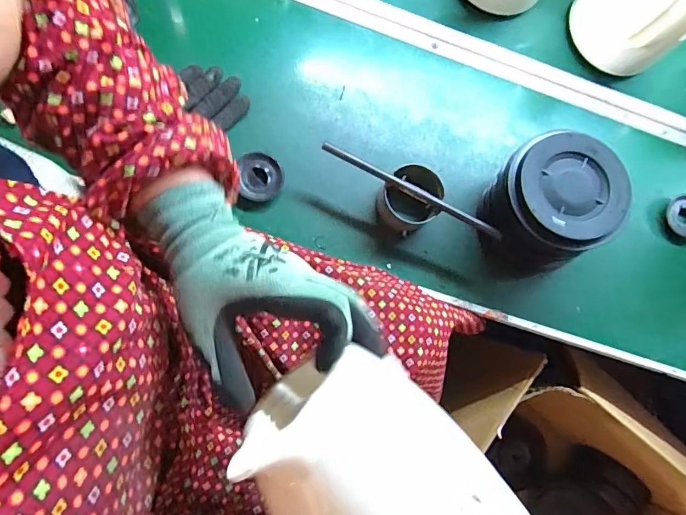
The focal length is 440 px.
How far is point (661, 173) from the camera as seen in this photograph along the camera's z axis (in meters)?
0.627

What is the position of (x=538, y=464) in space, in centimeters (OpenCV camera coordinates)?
(40.0, 42.5, 90.1)

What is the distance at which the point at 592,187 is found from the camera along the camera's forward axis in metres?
0.496

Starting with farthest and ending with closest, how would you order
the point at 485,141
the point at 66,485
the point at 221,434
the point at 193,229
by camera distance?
the point at 485,141 → the point at 221,434 → the point at 193,229 → the point at 66,485

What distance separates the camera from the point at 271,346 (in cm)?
43.5

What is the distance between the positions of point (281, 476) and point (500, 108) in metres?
0.574

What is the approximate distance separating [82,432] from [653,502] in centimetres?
97.7

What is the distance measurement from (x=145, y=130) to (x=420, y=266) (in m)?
0.386

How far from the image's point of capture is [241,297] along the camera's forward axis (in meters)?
0.277

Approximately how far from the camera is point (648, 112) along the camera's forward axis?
64.9cm

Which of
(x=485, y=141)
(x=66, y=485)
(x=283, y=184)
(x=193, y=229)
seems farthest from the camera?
(x=485, y=141)

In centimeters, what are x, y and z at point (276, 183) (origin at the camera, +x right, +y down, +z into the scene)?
(-8.3, -9.4, 55.3)

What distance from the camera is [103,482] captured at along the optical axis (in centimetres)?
24.6

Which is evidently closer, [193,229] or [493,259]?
[193,229]

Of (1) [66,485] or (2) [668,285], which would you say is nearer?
(1) [66,485]

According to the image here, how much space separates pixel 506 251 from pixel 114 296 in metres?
0.461

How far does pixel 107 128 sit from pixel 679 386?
3.531 ft

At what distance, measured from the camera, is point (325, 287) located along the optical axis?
290 mm

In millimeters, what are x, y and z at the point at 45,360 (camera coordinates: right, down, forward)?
(-148, 51, 218)

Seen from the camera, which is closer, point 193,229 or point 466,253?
point 193,229

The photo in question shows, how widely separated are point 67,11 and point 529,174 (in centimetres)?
44.5

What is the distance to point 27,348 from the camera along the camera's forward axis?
210 millimetres

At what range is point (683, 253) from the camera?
62.3 centimetres
